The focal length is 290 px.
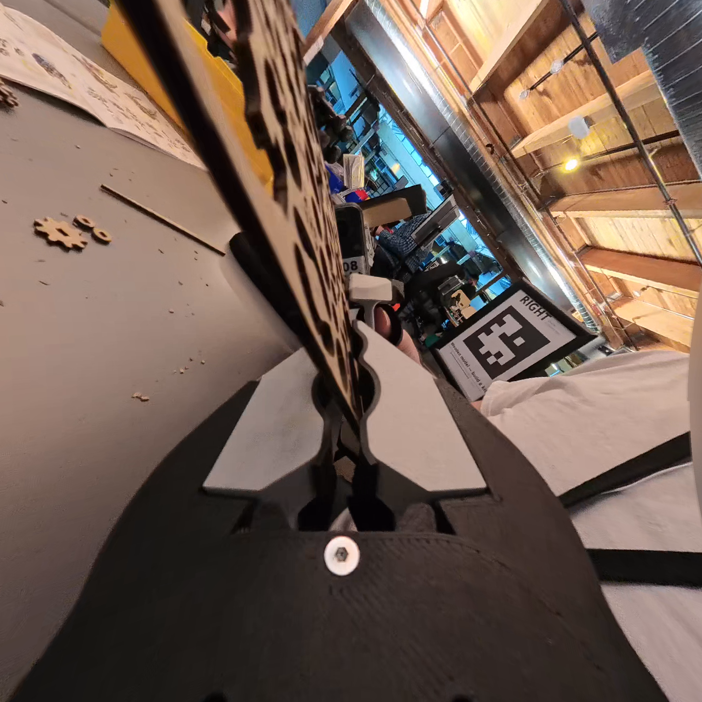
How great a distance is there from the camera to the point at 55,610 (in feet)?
0.29

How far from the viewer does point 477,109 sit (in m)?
4.91

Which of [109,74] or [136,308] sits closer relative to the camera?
[136,308]

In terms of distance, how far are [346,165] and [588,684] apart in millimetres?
2409

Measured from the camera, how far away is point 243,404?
0.09m

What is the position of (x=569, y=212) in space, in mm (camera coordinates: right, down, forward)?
(3473, -2202, 4674)

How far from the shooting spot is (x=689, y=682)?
128 mm

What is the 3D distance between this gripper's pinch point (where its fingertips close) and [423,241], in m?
1.87

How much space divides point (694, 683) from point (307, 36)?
24.073ft

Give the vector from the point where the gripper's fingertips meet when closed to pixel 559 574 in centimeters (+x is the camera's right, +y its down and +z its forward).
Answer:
(3.7, 5.3, -10.2)

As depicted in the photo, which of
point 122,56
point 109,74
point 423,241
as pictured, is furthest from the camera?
point 423,241

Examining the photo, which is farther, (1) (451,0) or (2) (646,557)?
(1) (451,0)

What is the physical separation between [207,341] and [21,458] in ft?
0.38

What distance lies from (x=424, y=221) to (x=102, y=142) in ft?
5.66

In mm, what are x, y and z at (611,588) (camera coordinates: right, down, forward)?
(149, 135, 168)

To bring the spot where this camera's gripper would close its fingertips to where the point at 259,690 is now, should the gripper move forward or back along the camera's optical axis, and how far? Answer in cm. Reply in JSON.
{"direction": "back", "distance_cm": 11.5}

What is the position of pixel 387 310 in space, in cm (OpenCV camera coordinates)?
(3.5, -3.9, 28.2)

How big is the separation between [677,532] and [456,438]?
0.679 ft

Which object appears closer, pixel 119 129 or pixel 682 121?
pixel 119 129

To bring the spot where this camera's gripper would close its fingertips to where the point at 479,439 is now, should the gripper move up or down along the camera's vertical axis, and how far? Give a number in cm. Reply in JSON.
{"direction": "down", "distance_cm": 3.7}

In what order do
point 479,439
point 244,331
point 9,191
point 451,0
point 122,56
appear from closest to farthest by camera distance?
point 479,439 → point 9,191 → point 244,331 → point 122,56 → point 451,0

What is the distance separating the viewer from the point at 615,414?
0.25 meters

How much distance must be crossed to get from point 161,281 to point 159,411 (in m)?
0.11

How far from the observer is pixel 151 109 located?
1.325 ft

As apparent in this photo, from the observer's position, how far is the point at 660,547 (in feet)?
0.56

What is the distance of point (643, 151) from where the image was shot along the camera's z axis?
107.20 inches

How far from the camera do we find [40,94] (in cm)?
24.0
